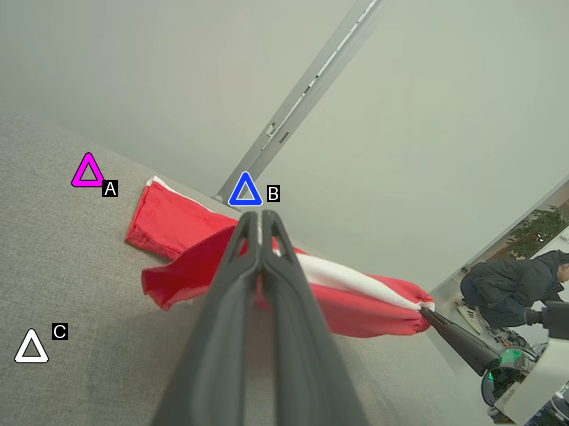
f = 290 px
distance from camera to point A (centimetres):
32.5
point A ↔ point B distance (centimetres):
53.2
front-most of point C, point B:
point C
